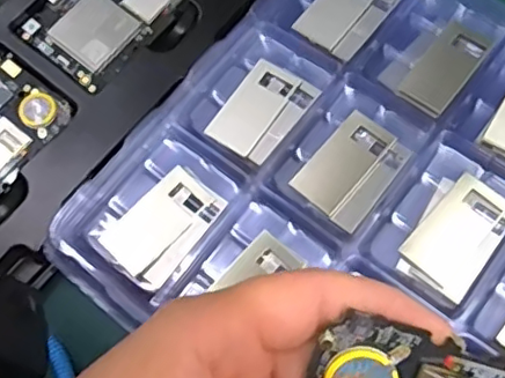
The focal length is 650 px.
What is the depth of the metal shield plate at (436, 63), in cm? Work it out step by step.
Opposite edges: (472, 31), (415, 104)
Physical span ≈ 4.0 cm
Span in the image = √((472 − 415)² + (104 − 31)²) = 93 px
Distance = focal length × physical span / span in the image = 650 × 4.0 / 93 = 28.0 cm
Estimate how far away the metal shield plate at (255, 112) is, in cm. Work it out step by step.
Opposite edges: (293, 74), (231, 152)
Physical span ≈ 4.3 cm
Span in the image = √((293 − 231)² + (152 − 74)²) = 100 px
Distance = focal length × physical span / span in the image = 650 × 4.3 / 100 = 27.9 cm
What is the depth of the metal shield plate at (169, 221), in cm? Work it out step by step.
Opposite edges: (202, 183), (121, 271)
Physical span ≈ 4.8 cm
Span in the image = √((202 − 121)² + (271 − 183)²) = 120 px
Distance = focal length × physical span / span in the image = 650 × 4.8 / 120 = 26.0 cm
